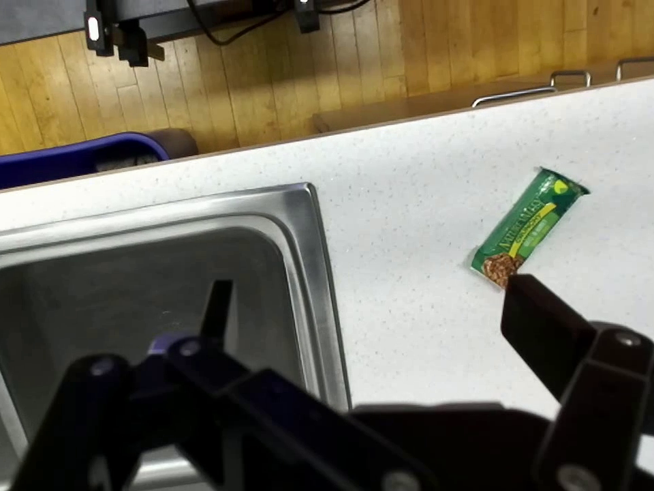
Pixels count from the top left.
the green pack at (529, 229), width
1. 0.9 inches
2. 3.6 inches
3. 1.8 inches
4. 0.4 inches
3.
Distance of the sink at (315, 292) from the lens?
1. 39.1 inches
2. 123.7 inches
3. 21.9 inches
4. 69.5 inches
3.
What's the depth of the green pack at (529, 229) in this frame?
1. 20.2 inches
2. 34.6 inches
1.
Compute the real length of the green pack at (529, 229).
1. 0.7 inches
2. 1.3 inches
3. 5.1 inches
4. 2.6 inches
3.
